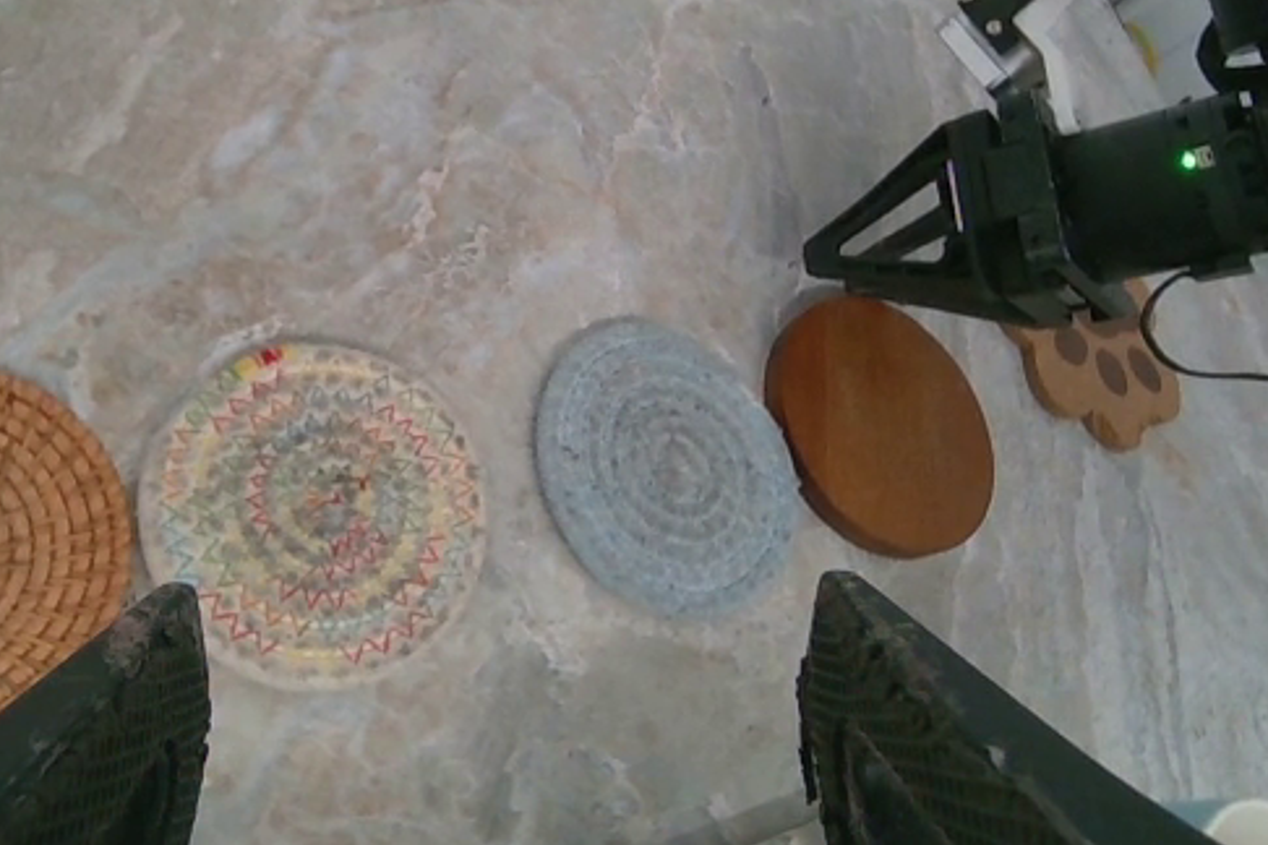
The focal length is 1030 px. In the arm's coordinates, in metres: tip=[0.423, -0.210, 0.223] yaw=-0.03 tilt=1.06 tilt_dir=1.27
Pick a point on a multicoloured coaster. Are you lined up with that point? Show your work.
Multicoloured coaster: at (314, 502)
Where the gripper would land if it went straight down: (161, 777)
Offset right in the image ≈ 0.033 m
Offset up in the image ≈ 0.076 m
Image right, in the arm's axes = (cos(yaw), sin(yaw)) = (cos(-0.03), sin(-0.03)) = (1.000, -0.030)
Image up, in the arm's axes = (-sin(yaw), cos(yaw)) = (0.030, 1.000)
Move = offset right × image right + offset up × image up = 0.033 × (1.000, -0.030) + 0.076 × (0.030, 1.000) = (0.035, 0.075) m
New position = tip + move = (0.423, -0.210) + (0.035, 0.075) = (0.458, -0.135) m
Length of the move = √(0.035² + 0.075²) = 0.083 m
Lined up (within 0.02 m)? 0.083 ≥ 0.02, so no
